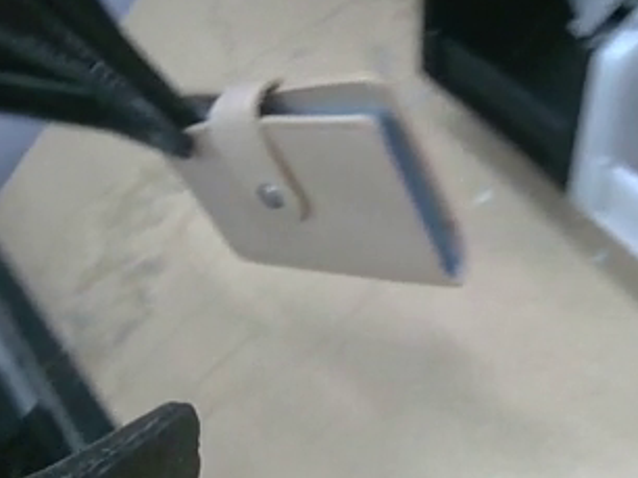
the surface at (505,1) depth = 39.8 cm
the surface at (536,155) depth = 34.2 cm
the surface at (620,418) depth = 30.2 cm
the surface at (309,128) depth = 25.1 cm
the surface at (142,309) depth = 52.3 cm
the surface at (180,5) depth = 64.8 cm
